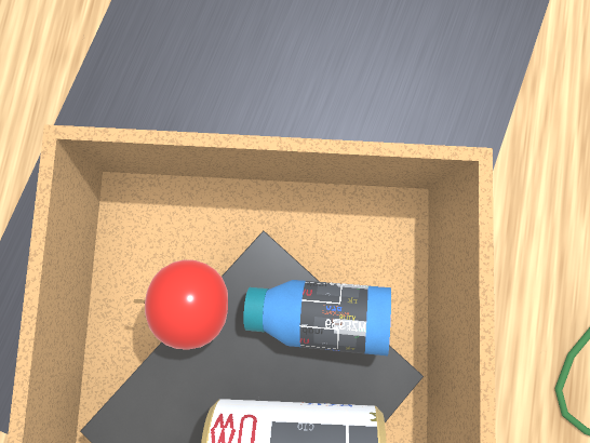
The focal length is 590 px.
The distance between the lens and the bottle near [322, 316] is 39.0 cm.
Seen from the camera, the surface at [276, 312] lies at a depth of 39.7 cm.
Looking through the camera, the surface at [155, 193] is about 49.9 cm away.
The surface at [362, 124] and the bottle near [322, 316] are 20.0 cm apart.
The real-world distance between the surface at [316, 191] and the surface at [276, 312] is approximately 14.4 cm.
